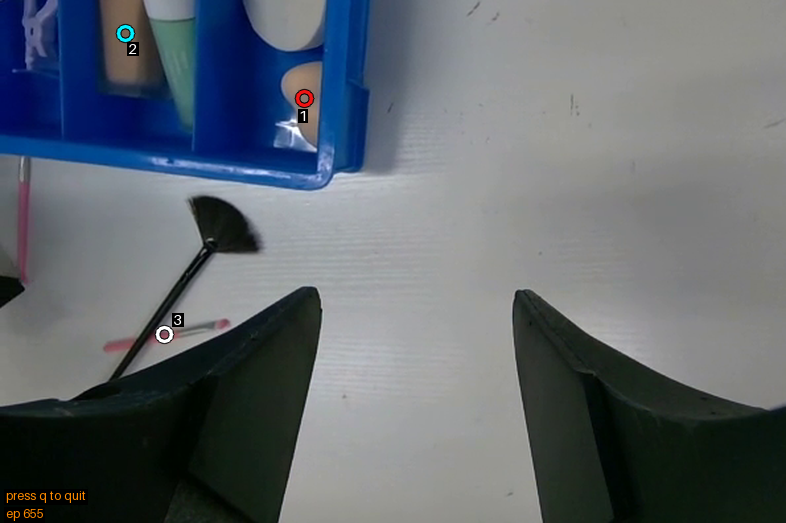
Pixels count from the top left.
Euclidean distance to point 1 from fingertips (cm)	19
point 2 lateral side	left
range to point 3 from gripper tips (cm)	32
